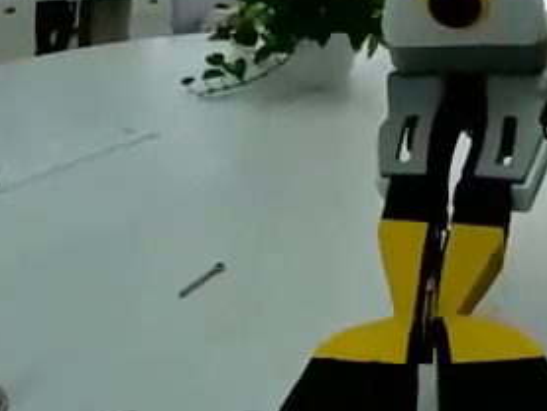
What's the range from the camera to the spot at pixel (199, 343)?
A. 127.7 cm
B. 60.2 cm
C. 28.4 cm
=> C
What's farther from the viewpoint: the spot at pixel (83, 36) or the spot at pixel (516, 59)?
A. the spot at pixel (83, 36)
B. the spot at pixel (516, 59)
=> A
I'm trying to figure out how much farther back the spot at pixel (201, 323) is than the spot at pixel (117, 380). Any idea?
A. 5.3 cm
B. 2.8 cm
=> A
